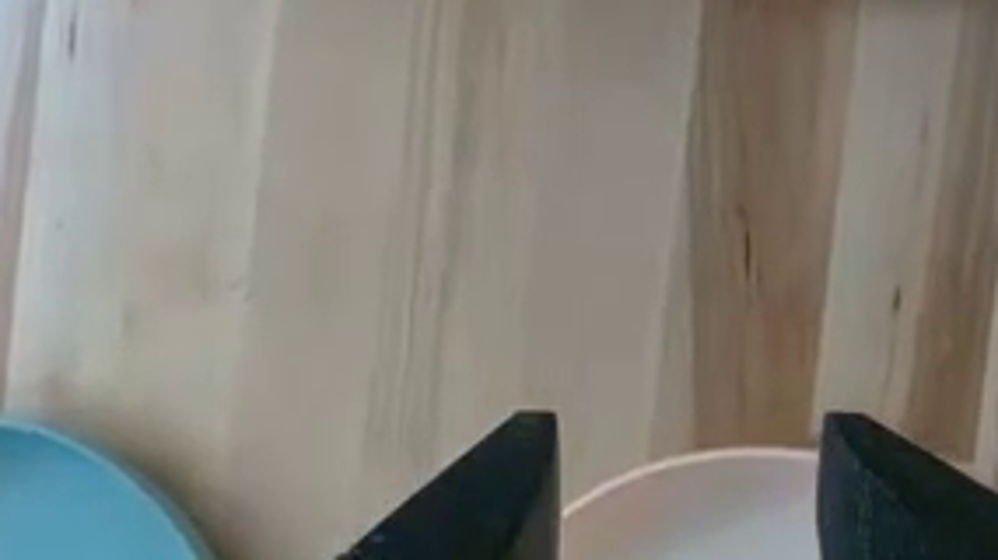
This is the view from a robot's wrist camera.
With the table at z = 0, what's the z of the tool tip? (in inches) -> about 8.3 inches
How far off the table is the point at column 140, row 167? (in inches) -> about 0.0 inches
